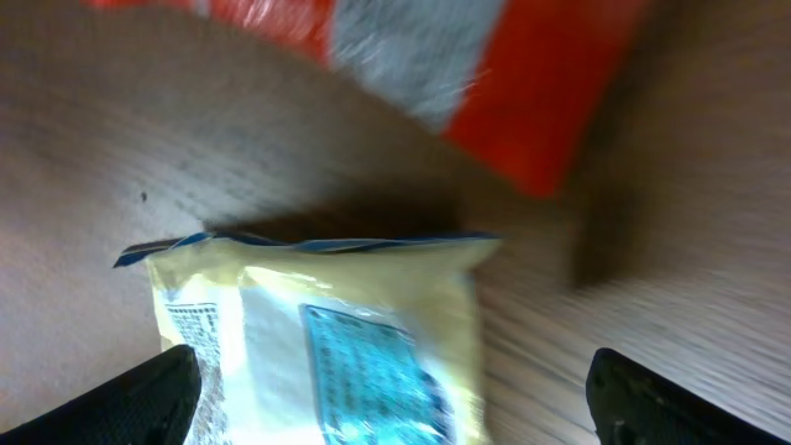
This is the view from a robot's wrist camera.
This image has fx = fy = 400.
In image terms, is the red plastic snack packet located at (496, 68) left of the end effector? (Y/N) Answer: N
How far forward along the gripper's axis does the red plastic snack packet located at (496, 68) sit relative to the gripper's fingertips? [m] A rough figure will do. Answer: ~0.02 m
